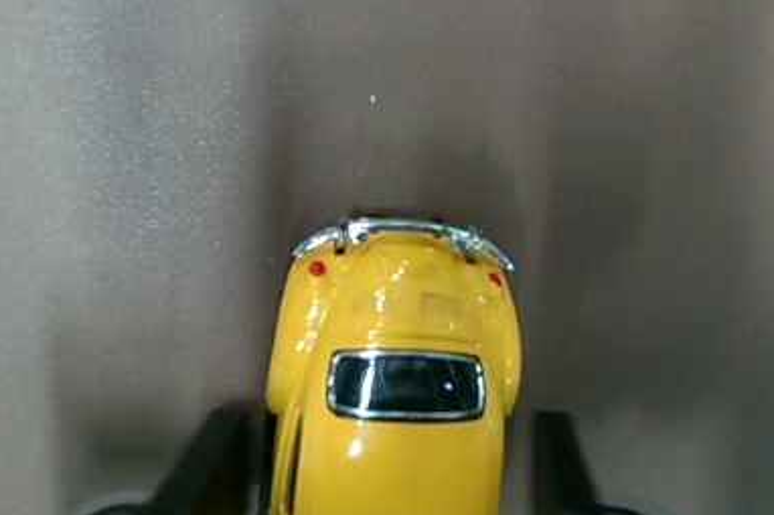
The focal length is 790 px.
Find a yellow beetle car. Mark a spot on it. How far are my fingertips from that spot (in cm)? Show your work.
Where the fingertips would meet: at (390, 449), depth ≈ 16.4 cm
Yellow beetle car: at (396, 351), depth ≈ 12.4 cm
Ahead = object depth - fingertip depth = 12.4 - 16.4 = -4.0 cm
Right of the fingertips ≈ 0.3 cm
Down from the fingertips ≈ -3.1 cm
Total distance = sqrt(ahead^2 + right^2 + down^2) = sqrt((-4.0)^2 + 0.3^2 + (-3.1)^2) = 5.1 cm
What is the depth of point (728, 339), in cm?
16.7
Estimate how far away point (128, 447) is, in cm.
15.0
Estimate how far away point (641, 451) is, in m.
0.167
